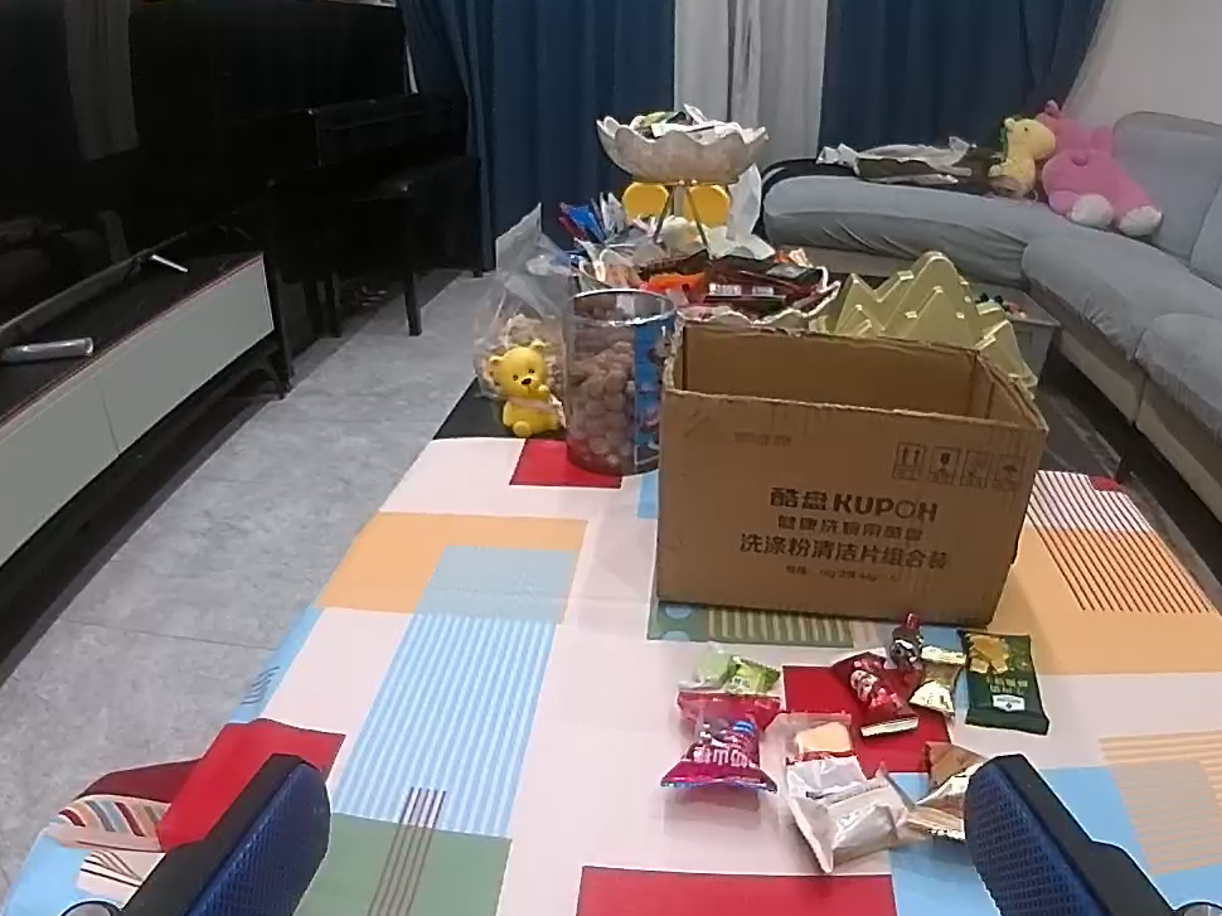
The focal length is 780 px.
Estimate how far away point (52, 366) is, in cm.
108.7
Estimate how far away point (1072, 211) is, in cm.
207.2
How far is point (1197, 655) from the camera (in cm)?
47.2
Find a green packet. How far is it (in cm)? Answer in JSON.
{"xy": [1002, 675], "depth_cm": 45.0}
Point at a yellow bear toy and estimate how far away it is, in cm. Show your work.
Pixel: (518, 374)
Endpoints: (512, 347), (533, 435)
Size in the image = sqrt((533 - 512)^2 + (435 - 347)^2) = 90 px
True size: about 8.7 cm
Distance = focal length * true size / size in the image = 780 * 8.7 / 90 = 75.4 cm
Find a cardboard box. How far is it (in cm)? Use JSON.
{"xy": [833, 476], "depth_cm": 45.2}
